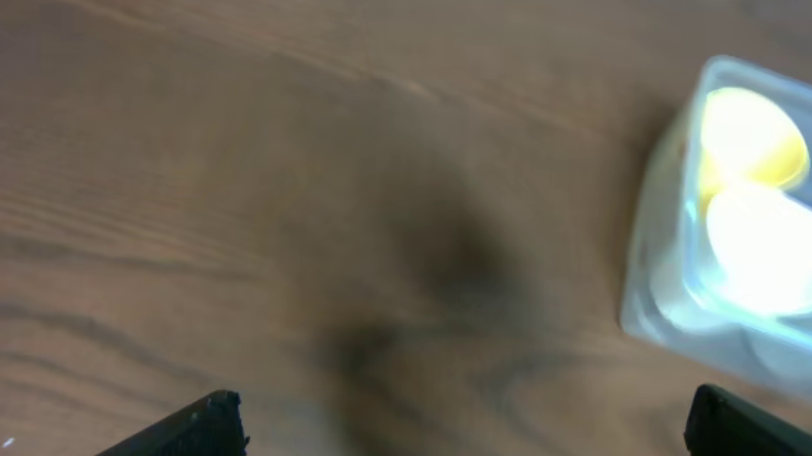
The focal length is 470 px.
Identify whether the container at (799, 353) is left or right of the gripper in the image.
right

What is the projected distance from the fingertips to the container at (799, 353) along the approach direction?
about 5.2in

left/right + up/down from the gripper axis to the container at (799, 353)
right: 7.4in / down: 3.6in

